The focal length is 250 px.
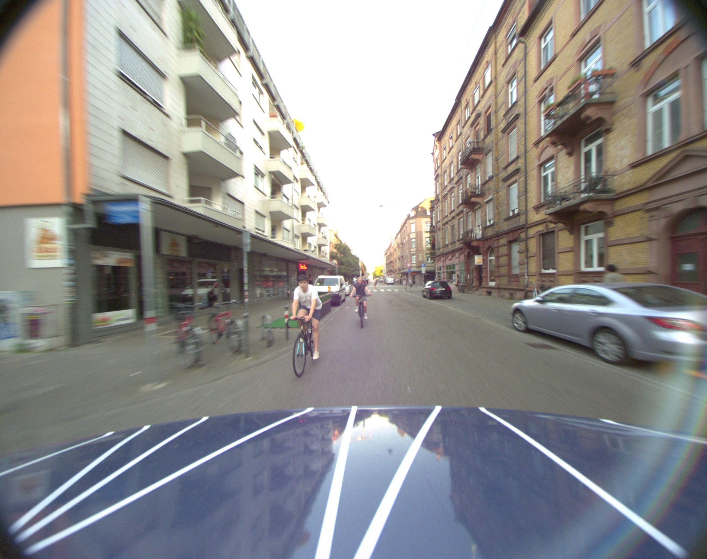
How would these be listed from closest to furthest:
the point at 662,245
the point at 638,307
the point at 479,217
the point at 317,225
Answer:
the point at 638,307 < the point at 662,245 < the point at 479,217 < the point at 317,225

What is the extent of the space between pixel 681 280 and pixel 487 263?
38.3 ft

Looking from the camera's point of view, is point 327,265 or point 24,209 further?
point 327,265

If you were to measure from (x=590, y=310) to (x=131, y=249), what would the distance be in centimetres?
1220

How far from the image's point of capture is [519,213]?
15.1m

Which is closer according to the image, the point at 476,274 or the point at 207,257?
the point at 207,257

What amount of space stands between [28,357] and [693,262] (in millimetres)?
18401

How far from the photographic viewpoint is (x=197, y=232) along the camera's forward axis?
916 centimetres

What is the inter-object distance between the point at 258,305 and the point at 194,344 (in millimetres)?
12146

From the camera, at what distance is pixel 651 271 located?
8.03 m

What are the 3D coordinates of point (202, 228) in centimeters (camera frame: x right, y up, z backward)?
(-522, 185, -852)

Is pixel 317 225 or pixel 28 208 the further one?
pixel 317 225

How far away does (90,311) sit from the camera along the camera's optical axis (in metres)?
6.44

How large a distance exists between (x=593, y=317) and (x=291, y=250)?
49.3 ft

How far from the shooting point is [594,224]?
10.1 m

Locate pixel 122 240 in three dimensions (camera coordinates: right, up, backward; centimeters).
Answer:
(-690, 124, -736)

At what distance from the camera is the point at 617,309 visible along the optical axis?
4.50m

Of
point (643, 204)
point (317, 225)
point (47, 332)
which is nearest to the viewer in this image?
point (47, 332)

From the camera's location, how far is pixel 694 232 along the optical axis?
25.3ft

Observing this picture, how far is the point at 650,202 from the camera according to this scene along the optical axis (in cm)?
802

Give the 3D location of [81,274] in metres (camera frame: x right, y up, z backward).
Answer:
(-6.90, 0.19, -6.26)

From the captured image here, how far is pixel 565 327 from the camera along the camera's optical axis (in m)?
5.45

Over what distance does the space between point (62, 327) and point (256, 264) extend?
1016cm
